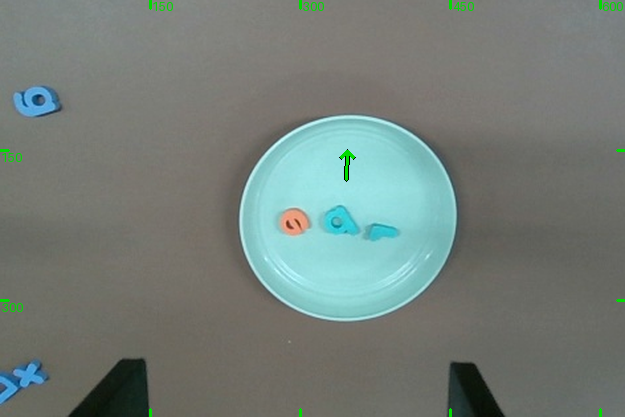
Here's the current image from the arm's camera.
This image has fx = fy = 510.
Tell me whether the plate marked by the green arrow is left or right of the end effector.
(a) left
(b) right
(b) right
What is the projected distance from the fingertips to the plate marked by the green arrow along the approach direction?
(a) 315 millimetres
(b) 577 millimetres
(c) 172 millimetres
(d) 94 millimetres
(a) 315 millimetres
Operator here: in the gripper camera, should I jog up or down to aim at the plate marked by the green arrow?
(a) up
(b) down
(a) up
